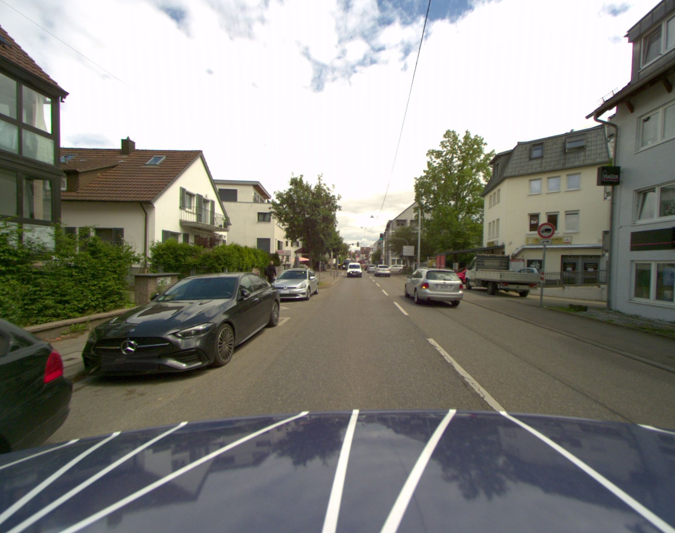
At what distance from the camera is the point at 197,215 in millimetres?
19858

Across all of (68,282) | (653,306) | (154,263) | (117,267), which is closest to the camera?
(68,282)

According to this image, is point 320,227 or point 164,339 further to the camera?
point 320,227

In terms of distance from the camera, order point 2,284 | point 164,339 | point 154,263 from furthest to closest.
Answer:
point 154,263
point 2,284
point 164,339

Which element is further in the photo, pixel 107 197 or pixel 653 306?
pixel 107 197

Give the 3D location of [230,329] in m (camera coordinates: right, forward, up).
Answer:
(-1.74, 4.84, -1.05)

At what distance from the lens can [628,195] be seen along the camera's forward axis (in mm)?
9939

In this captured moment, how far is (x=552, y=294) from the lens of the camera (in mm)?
15497

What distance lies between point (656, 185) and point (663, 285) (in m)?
3.36

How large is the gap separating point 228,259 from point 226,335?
30.7 feet

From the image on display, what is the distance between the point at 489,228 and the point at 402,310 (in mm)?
23521

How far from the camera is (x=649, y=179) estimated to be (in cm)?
916

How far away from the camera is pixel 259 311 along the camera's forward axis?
6.30m

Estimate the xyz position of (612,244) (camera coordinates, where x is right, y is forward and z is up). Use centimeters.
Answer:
(1072, 1043, 85)

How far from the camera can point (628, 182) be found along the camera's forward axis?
9960 mm

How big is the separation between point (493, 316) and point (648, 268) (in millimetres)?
6803

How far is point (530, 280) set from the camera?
13575mm

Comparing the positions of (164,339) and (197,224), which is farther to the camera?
(197,224)

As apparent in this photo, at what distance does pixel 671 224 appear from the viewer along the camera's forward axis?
8.42 meters

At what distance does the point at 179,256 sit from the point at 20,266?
7.49 metres

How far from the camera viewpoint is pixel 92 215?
640 inches

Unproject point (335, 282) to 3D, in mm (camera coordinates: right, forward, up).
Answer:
(-112, 24965, -1420)

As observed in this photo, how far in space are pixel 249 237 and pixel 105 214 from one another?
1527cm
